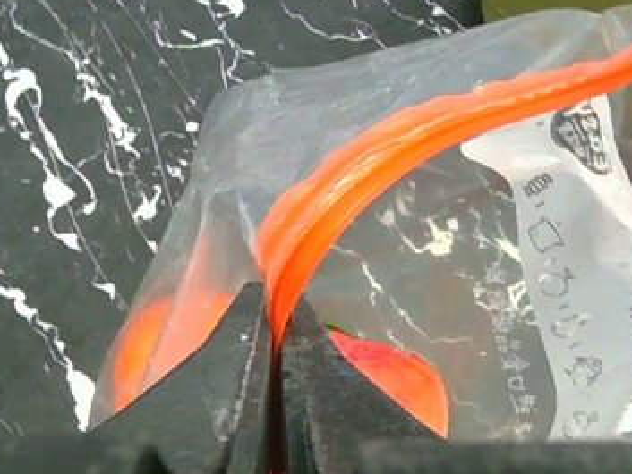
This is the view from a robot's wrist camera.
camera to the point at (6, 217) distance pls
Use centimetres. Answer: It's roughly 38.9 cm from the lens.
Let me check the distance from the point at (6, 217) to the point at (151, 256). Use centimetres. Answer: Straight line: 7.8 cm.
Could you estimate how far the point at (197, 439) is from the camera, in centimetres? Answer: About 8.1 cm.
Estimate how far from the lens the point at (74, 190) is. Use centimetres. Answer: Depth: 39.8 cm.
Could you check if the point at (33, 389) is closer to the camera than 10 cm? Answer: no
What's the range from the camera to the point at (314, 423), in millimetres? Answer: About 86 mm.
